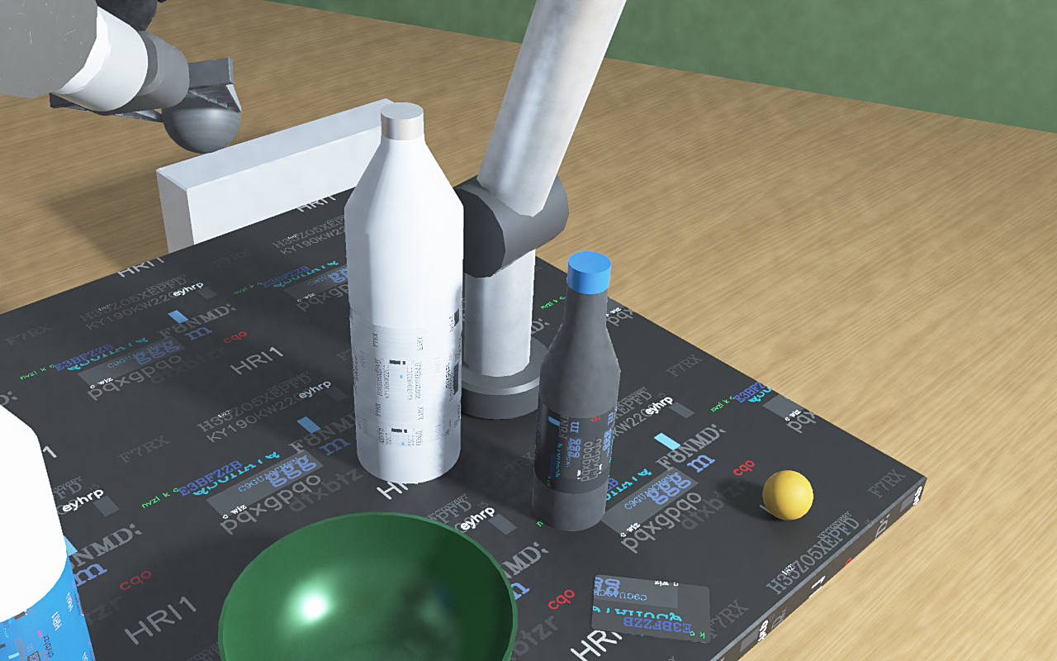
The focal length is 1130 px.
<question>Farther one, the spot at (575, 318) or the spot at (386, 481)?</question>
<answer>It's the spot at (386, 481).</answer>
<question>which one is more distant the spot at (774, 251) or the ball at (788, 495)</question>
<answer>The spot at (774, 251) is farther.</answer>
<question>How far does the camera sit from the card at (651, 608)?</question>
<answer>I'd estimate 83.6 cm.</answer>
